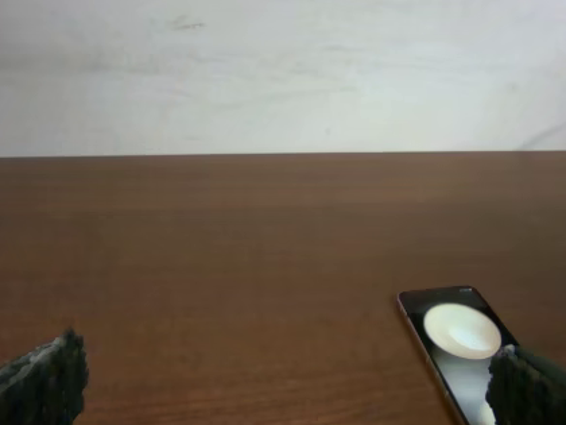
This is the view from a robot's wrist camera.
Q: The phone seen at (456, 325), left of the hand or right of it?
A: right
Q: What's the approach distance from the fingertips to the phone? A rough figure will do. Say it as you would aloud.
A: one hundred ninety-one millimetres
